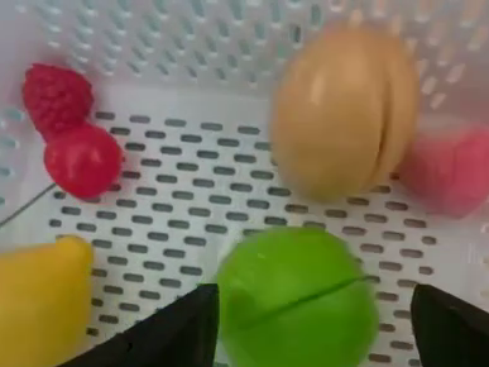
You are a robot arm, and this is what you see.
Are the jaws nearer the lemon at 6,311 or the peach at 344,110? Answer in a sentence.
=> The peach is the closer one.
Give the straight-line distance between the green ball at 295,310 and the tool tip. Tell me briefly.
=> 0.007 m in a straight line.
